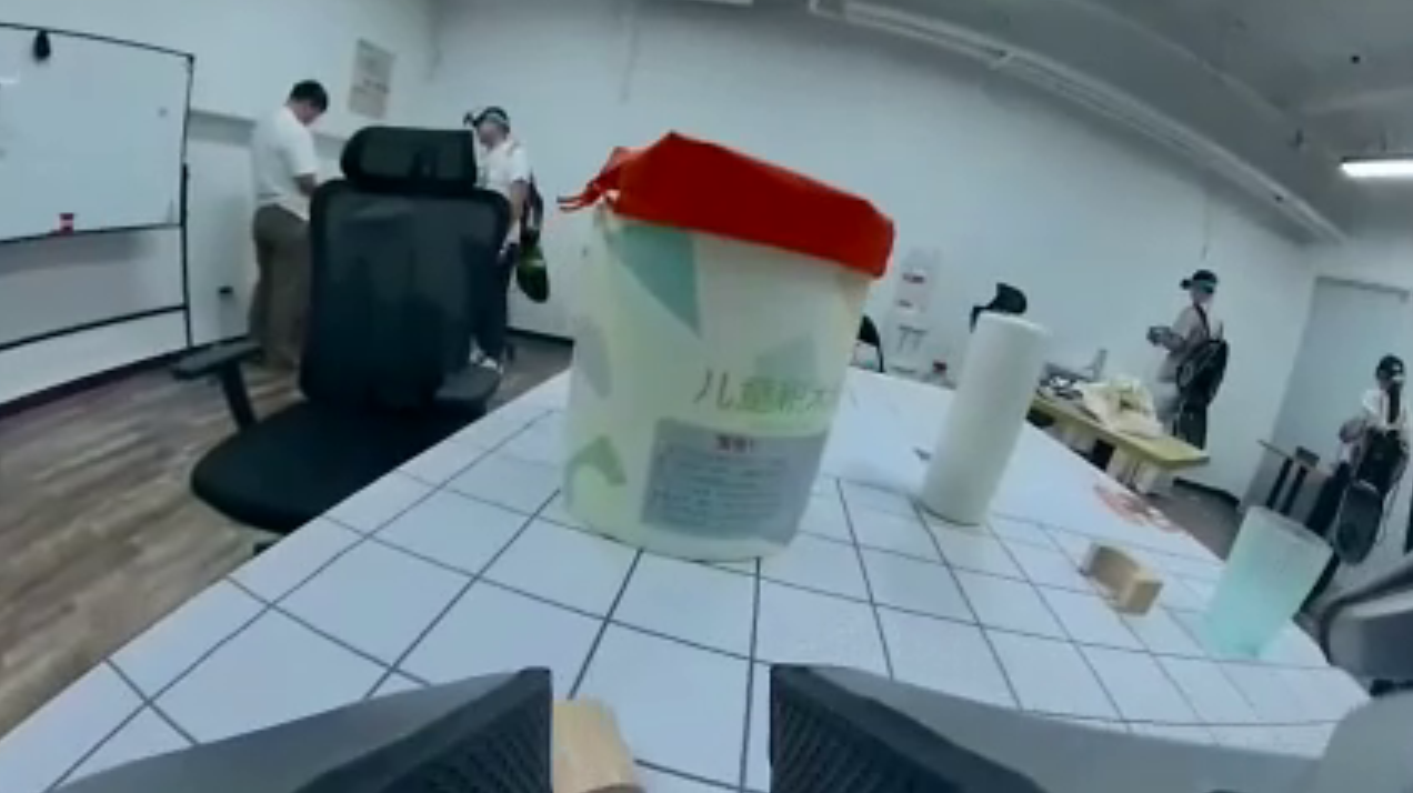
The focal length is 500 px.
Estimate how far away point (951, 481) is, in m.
0.385
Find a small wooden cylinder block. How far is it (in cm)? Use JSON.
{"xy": [588, 761], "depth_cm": 12.7}
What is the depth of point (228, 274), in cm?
244.5
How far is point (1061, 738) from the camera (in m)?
0.056
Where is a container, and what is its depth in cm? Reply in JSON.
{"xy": [731, 268], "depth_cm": 22.9}
